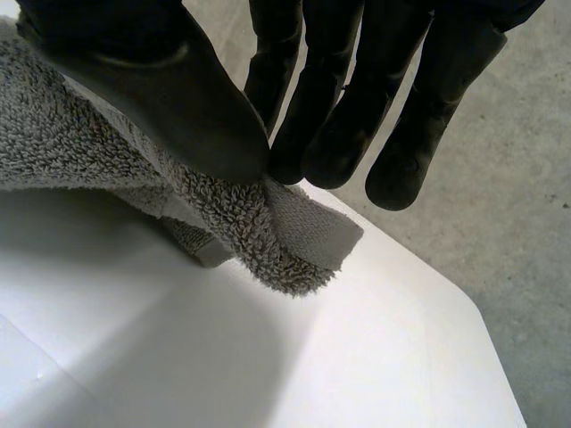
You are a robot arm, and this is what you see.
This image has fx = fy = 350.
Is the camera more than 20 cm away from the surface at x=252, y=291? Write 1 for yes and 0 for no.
1

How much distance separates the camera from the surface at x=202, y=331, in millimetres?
around 225 mm

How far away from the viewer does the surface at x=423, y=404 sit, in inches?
around 11.2 in

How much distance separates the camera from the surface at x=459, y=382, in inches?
around 13.8 in

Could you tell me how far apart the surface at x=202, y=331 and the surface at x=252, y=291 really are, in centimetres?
around 6.8 cm

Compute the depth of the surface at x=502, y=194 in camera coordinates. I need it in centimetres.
around 57.5 cm

